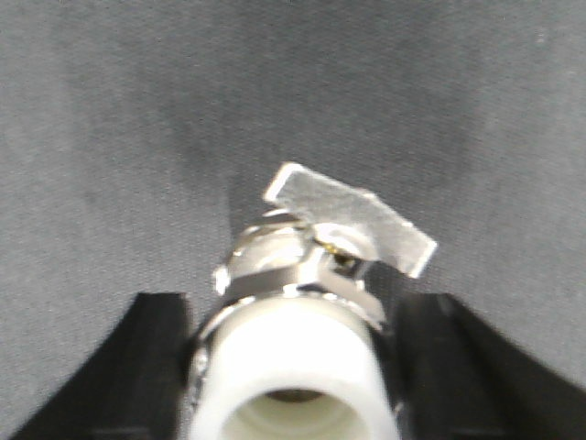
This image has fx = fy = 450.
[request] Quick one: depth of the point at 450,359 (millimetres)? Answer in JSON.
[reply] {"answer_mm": 86}
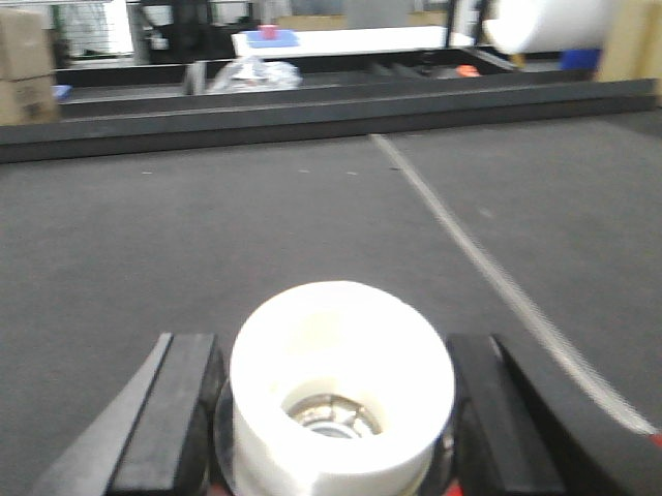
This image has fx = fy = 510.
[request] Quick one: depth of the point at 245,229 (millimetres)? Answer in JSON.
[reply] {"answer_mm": 786}
